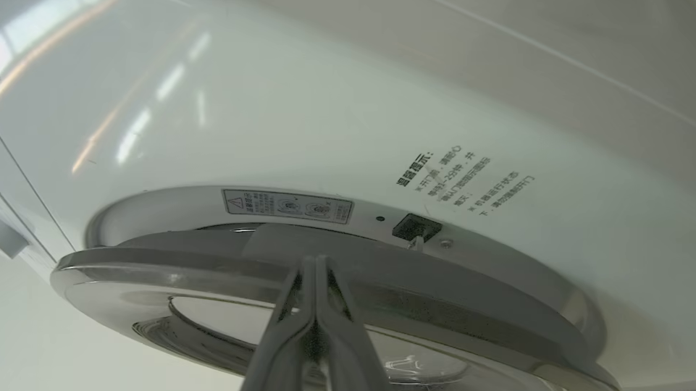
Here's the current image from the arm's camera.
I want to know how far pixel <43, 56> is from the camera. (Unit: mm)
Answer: 128 mm.
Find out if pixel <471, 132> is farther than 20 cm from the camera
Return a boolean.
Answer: False
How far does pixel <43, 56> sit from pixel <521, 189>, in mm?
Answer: 191 mm.
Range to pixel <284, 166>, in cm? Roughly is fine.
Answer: 16 cm.
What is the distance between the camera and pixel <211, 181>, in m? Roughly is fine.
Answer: 0.16 m.
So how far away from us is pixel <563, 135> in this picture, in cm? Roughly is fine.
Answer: 12 cm.
